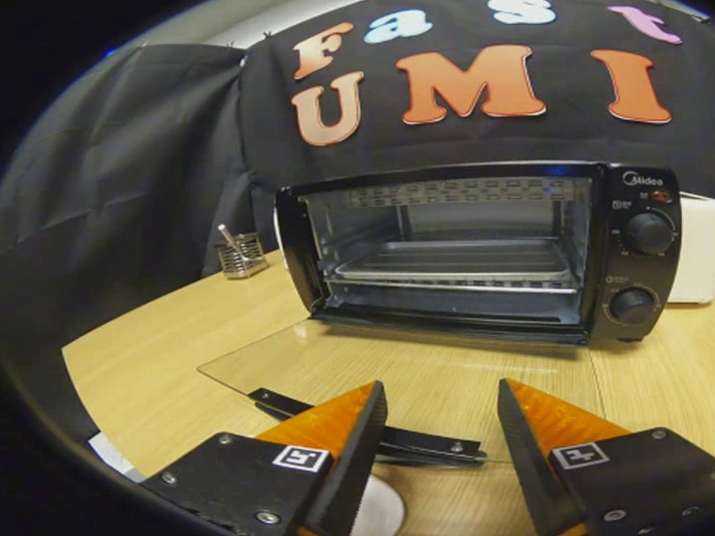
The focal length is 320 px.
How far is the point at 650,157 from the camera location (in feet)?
1.616

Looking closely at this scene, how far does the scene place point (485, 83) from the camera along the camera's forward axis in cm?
66.3

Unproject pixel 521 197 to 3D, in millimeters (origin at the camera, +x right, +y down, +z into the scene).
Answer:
(118, -62, 206)

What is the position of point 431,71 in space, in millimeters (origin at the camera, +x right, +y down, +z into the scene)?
(161, -649, 723)

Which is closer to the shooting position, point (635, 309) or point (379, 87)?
point (635, 309)

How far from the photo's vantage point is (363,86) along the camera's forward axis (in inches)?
33.51

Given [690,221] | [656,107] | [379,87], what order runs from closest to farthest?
1. [690,221]
2. [656,107]
3. [379,87]

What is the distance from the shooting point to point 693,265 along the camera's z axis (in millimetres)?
183

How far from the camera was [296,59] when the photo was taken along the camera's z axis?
3.041ft

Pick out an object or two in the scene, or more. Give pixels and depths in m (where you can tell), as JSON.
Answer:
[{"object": "wire utensil holder", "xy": [241, 255]}, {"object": "white appliance", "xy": [700, 246], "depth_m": 0.171}, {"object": "black toaster oven", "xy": [483, 251]}, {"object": "white plate", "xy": [381, 517]}]

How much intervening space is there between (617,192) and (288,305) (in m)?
0.427

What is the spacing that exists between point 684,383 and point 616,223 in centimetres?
15.2

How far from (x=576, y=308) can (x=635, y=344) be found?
76mm

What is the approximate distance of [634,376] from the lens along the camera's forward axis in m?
0.152

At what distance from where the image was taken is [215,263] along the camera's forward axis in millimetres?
1128

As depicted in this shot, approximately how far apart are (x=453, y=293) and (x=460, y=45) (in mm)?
849

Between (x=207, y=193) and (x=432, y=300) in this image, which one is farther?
(x=207, y=193)

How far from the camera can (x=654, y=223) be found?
130mm
